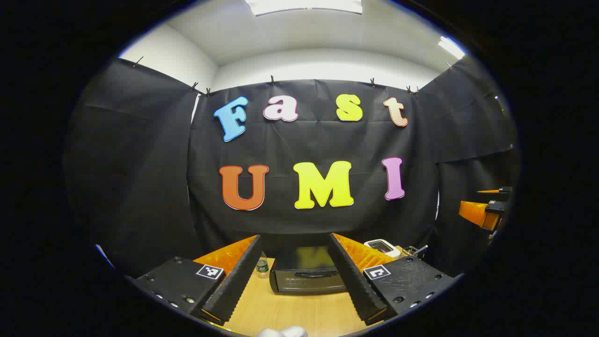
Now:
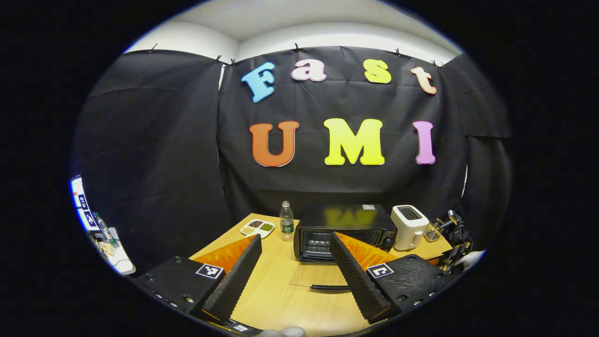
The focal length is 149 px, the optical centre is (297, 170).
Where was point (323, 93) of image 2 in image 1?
[293, 135]
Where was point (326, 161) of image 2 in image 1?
[296, 205]
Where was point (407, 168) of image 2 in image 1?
[377, 205]
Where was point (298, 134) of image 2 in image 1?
[267, 179]
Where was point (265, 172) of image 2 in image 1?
[236, 215]
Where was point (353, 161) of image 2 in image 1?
[322, 204]
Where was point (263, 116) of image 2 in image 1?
[233, 157]
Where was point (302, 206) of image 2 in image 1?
[274, 247]
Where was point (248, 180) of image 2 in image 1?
[218, 221]
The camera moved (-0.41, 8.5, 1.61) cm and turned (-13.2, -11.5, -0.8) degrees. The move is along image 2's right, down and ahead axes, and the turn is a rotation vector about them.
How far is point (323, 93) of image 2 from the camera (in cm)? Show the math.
Same point in image 1: (293, 135)
Lens distortion: too large to triangulate
Depth ~ 79.5 cm
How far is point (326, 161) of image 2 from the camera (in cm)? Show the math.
Same point in image 1: (296, 205)
Lens distortion: small
With the camera's turn undone = (296, 205) rotated by (13.2, 11.5, 0.8) degrees = (326, 170)
Disparity in y = 170 - 161 = 9 px, too small to triangulate
Depth ~ 81.9 cm
